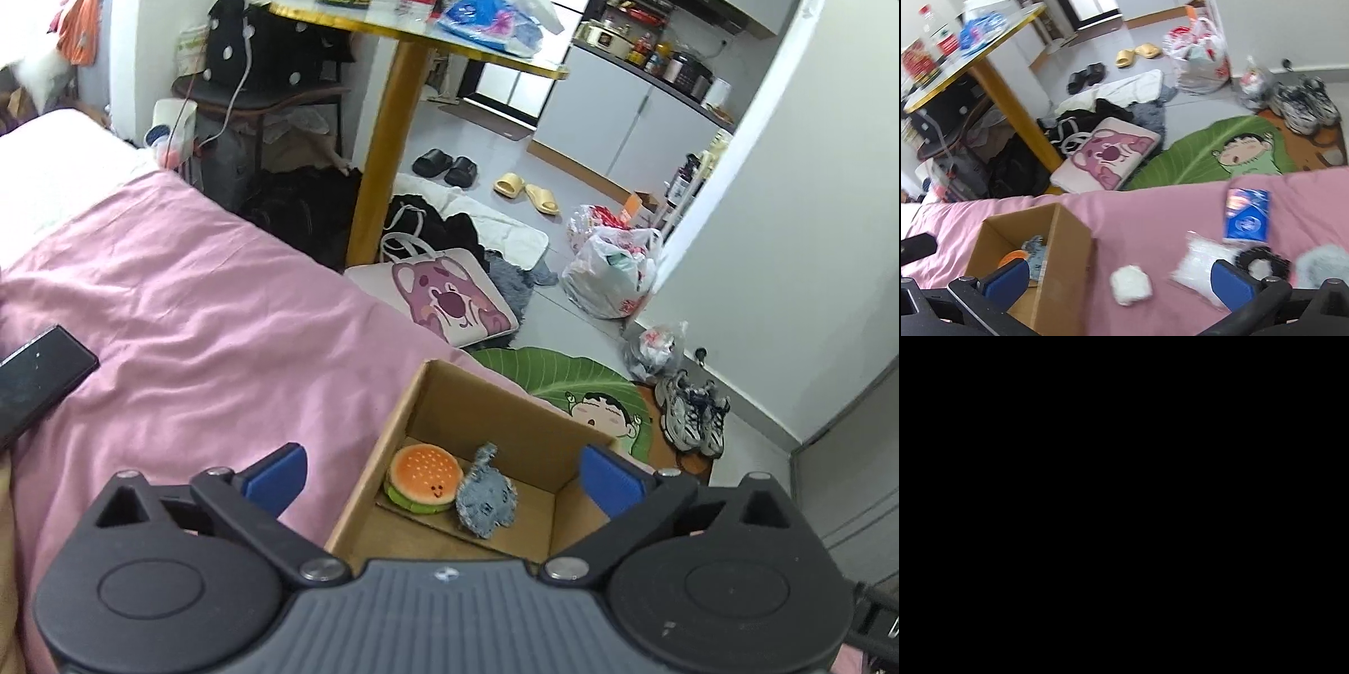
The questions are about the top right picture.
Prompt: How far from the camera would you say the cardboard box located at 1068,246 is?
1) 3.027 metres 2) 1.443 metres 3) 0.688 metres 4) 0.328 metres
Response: 4) 0.328 metres

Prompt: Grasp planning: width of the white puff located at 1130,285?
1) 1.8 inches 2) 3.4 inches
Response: 1) 1.8 inches

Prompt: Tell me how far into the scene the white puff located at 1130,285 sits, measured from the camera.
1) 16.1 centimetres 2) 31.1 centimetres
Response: 2) 31.1 centimetres

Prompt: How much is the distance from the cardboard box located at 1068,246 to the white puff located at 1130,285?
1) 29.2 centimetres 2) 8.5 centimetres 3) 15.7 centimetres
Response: 2) 8.5 centimetres

